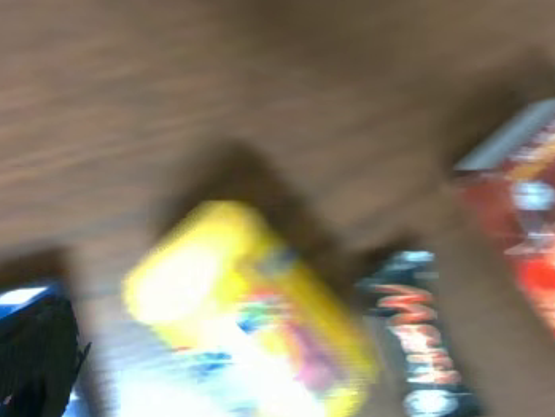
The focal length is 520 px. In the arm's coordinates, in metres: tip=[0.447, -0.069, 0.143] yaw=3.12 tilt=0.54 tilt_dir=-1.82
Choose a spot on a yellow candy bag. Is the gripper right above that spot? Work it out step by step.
Yellow candy bag: at (223, 290)
Where the gripper would land: (283, 260)
Gap right in the picture ≈ -0.023 m
Gap up in the picture ≈ -0.009 m
Picture right, in the arm's axes = (cos(yaw), sin(yaw)) = (cos(3.12), sin(3.12)) = (-1.000, 0.022)
Picture up, in the arm's axes = (-sin(yaw), cos(yaw)) = (-0.022, -1.000)
Move = gap right × picture right + gap up × picture up = -0.023 × (-1.000, 0.022) + (-0.009) × (-0.022, -1.000) = (0.023, 0.008) m
Target = tip + move = (0.447, -0.069) + (0.023, 0.008) = (0.470, -0.061) m
Length of the move = √(0.023² + 0.008²) = 0.024 m
Lined up (within 0.02 m)? 0.024 ≥ 0.02, so no
